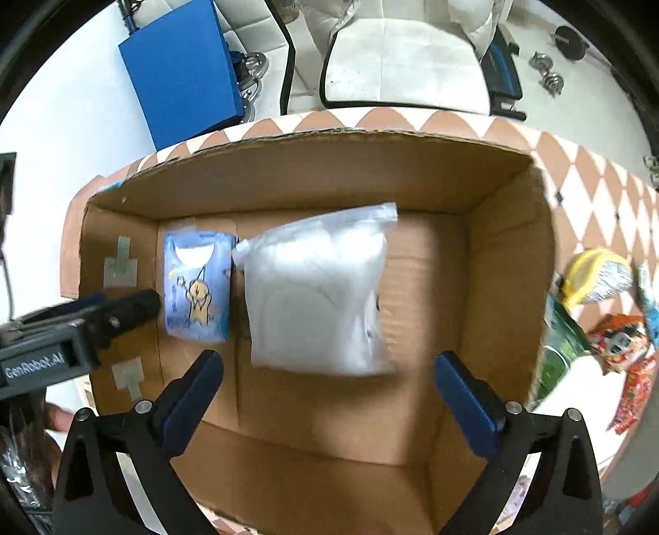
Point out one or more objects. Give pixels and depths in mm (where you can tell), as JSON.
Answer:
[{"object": "open cardboard box", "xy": [507, 264], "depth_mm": 112}, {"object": "white chair", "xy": [404, 62]}, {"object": "blue panel", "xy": [181, 70]}, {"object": "white soft bag", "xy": [317, 292], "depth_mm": 147}, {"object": "cartoon bear", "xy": [198, 288], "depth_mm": 193}, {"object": "green package", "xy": [560, 350]}]

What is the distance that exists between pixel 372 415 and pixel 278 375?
93 mm

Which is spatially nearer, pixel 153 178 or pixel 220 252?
pixel 153 178

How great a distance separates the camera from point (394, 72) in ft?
1.484

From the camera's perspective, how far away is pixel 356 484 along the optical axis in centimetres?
17.0

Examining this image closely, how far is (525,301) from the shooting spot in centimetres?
9.3

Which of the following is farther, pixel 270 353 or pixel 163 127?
pixel 163 127

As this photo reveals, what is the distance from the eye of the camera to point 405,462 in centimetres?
19.3

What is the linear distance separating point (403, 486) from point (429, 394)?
9.1 centimetres

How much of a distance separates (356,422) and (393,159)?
0.210 metres

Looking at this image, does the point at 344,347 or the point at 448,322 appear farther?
the point at 448,322

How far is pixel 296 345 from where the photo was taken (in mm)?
154

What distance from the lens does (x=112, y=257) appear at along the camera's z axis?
7.35 inches

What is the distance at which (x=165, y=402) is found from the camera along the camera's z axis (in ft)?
0.220

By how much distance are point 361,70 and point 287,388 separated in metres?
0.680

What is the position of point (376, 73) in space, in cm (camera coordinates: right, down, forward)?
(12.0, -50.7, 46.2)

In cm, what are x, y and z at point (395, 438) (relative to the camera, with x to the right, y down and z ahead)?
(6.3, 14.7, 19.6)

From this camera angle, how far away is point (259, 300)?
161 mm
